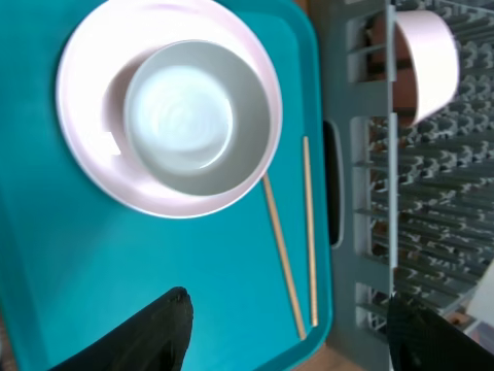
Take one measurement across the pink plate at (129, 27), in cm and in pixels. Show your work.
Actual size ≈ 18.8 cm
Opposite edges: (58, 109), (281, 109)
Size in pixels = 281 − 58 = 223 px
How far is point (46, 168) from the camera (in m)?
0.25
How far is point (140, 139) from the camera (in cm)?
27.6
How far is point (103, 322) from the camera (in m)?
0.28
